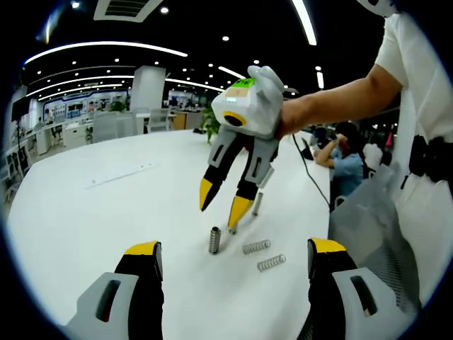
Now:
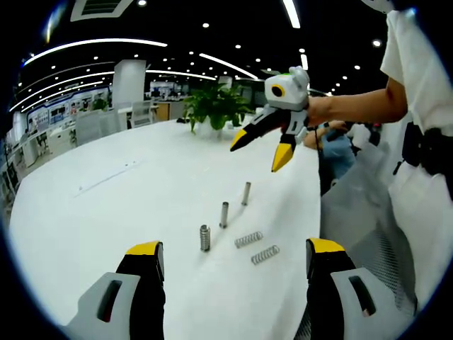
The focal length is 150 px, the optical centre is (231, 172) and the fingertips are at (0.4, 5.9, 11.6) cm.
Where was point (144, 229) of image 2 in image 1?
[152, 230]
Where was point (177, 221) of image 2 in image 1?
[187, 223]
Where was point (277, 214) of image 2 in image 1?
[286, 225]
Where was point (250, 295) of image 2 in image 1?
[253, 299]
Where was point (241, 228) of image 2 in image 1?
[250, 236]
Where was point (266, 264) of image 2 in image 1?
[272, 271]
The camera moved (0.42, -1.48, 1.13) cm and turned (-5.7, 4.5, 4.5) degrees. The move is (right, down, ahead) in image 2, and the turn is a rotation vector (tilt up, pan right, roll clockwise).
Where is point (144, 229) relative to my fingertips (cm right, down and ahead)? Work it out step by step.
In image 1: (152, 230)
Lens distortion: too large to triangulate
Estimated depth ≈ 23.9 cm
Right of the camera ≈ -16.8 cm
Down from the camera ≈ 11.0 cm
From the fingertips = (right, down, depth) − fingertips = (-16.8, 11.0, 23.9) − (0.4, 5.9, 11.6) = (-17.2, 5.1, 12.3) cm
Between the fingers? no
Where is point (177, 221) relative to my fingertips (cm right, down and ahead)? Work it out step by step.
In image 1: (187, 223)
Lens distortion: small
Without the rotation = (187, 223) rotated by (5.7, -4.5, -4.5) degrees = (179, 212)
Disparity in y = 212 − 221 = -9 px, too small to triangulate
Estimated depth ≈ 27.5 cm
Right of the camera ≈ -10.9 cm
Down from the camera ≈ 9.7 cm
From the fingertips = (right, down, depth) − fingertips = (-10.9, 9.7, 27.5) − (0.4, 5.9, 11.6) = (-11.3, 3.8, 15.9) cm
Between the fingers? no
